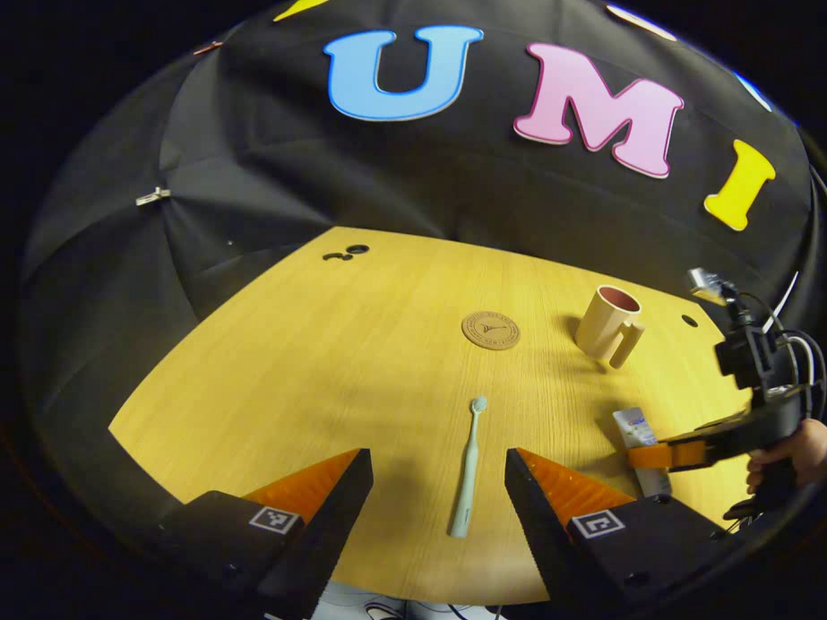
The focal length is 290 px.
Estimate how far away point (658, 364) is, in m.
0.39
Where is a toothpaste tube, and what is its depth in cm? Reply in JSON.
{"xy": [641, 433], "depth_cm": 24.1}
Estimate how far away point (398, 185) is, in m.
0.59
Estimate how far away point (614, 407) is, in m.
0.32
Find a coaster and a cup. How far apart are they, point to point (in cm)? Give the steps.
Coaster: pixel (491, 330), depth ≈ 43.4 cm
Cup: pixel (610, 325), depth ≈ 37.1 cm
Difference in the image plane ≈ 17.2 cm
Depth difference = 43.4 − 37.1 = 6.3 cm
Straight-line distance = √(difference in the image plane² + depth difference²) = √(17.2² + 6.3²) = 18.3 cm
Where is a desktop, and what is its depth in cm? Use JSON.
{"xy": [301, 357], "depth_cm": 33.9}
